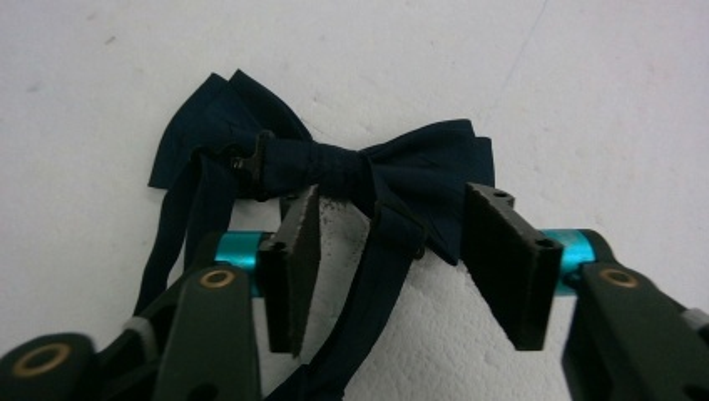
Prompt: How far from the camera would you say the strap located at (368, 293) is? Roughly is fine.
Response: 9 centimeters

